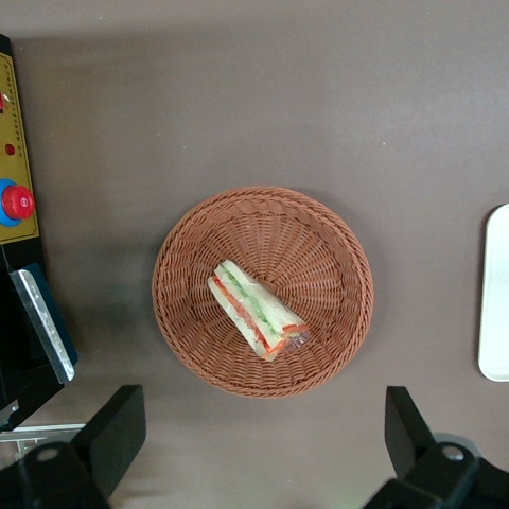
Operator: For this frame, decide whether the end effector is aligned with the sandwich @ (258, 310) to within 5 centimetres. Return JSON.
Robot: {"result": false}
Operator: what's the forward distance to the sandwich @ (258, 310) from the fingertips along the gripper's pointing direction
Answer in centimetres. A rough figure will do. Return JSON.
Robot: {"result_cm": 34}
